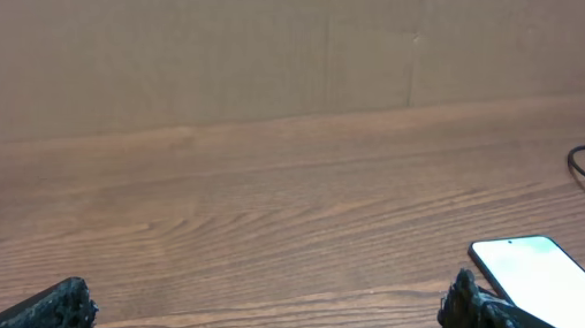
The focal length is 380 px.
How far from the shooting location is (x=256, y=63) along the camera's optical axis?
0.586m

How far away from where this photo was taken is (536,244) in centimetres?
34.0

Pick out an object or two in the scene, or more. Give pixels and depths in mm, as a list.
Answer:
- cardboard wall (249, 38): 567 mm

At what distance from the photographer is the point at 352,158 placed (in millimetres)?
504

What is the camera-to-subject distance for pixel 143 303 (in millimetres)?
302

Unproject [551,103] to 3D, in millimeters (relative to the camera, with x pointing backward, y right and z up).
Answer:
(-653, 438, 104)

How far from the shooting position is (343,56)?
0.602 metres

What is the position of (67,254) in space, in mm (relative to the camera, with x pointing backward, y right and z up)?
(-353, -221, -89)

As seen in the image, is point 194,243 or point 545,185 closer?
point 194,243

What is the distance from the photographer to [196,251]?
354 mm

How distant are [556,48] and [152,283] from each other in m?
0.725

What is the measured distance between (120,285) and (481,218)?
0.355 meters

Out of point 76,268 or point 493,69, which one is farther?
point 493,69

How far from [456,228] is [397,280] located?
98mm

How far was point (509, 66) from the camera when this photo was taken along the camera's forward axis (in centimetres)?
65.5

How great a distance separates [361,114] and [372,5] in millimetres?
168

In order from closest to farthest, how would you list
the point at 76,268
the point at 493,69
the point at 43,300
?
the point at 43,300
the point at 76,268
the point at 493,69

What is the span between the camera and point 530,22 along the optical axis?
0.623m
